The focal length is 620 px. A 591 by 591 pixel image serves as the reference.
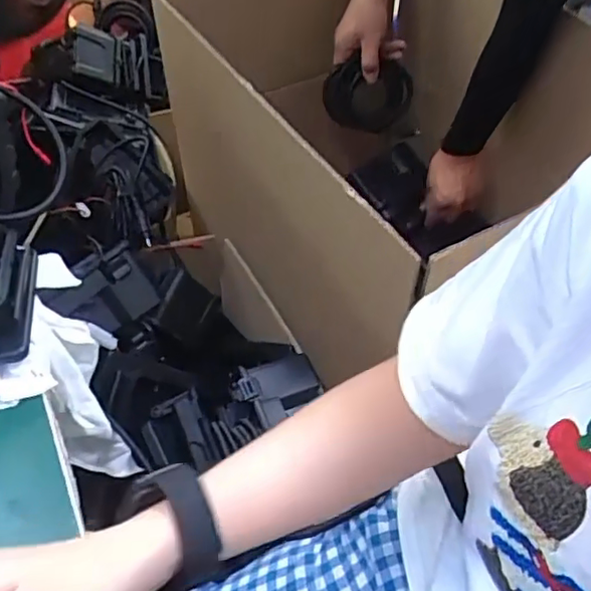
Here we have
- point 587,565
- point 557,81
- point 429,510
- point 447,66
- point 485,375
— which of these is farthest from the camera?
point 447,66

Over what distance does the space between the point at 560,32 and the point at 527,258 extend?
2.044 ft

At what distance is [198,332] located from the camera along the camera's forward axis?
2.599 feet

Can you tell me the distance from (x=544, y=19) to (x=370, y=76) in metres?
0.250

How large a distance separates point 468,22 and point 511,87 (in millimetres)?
191

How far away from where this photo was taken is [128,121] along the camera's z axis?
101.4cm

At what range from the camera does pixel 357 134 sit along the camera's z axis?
0.985m

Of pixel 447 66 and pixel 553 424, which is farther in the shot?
pixel 447 66

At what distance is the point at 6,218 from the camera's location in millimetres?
490

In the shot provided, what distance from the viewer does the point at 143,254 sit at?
33.44 inches

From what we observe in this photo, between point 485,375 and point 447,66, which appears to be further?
point 447,66

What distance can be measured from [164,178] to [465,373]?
0.686 meters

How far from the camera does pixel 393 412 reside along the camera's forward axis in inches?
16.35

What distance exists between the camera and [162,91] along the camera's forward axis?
1.123 metres

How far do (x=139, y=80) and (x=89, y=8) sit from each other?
212 millimetres

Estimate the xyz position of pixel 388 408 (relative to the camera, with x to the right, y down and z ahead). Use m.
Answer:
(0.062, 0.076, 0.416)

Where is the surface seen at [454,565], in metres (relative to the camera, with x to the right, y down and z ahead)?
(0.122, 0.206, 0.474)

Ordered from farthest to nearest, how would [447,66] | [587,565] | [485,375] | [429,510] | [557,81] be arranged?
1. [447,66]
2. [557,81]
3. [429,510]
4. [485,375]
5. [587,565]

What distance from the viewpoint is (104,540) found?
1.039ft

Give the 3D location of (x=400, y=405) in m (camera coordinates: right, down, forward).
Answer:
(0.071, 0.074, 0.417)

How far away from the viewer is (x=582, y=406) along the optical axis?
29.5cm

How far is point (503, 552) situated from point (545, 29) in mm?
702

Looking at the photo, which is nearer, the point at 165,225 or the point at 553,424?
the point at 553,424
